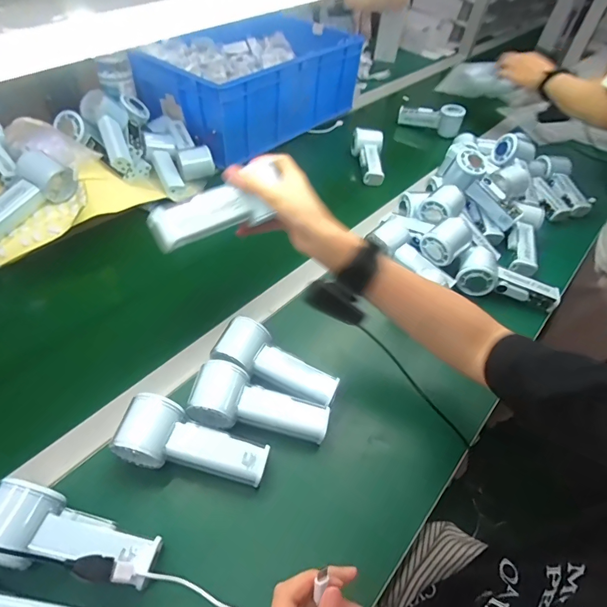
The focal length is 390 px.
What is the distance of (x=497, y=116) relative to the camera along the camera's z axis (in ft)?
3.889

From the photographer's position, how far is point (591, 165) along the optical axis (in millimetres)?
1068

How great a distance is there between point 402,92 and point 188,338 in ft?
3.231

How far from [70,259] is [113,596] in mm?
452

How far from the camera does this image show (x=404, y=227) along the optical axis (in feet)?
2.124

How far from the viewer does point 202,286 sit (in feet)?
2.047

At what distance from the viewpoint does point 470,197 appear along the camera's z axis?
703 millimetres

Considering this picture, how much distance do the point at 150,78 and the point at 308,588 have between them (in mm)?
886

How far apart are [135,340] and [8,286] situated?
0.592 ft

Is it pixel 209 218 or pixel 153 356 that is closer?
pixel 209 218

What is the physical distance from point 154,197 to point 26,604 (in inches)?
22.28

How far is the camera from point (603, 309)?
79.8 centimetres

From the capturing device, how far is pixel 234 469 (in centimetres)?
39.2

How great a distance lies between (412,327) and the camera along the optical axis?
0.436m

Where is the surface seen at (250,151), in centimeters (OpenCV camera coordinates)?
(-10.9, -31.0, 80.4)

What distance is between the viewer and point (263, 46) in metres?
1.094

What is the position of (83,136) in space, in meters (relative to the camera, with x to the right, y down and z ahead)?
(-0.393, -0.298, 0.700)

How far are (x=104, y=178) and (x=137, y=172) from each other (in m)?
0.088

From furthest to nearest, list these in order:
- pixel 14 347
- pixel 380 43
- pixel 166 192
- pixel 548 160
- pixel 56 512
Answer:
pixel 380 43, pixel 548 160, pixel 166 192, pixel 14 347, pixel 56 512

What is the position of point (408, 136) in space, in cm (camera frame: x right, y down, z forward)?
(28.7, -45.6, 107.2)

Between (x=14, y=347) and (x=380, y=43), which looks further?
(x=380, y=43)

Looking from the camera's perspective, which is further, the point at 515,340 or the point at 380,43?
the point at 380,43

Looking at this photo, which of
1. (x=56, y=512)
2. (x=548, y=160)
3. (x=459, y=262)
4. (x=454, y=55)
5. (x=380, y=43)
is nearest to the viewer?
(x=56, y=512)
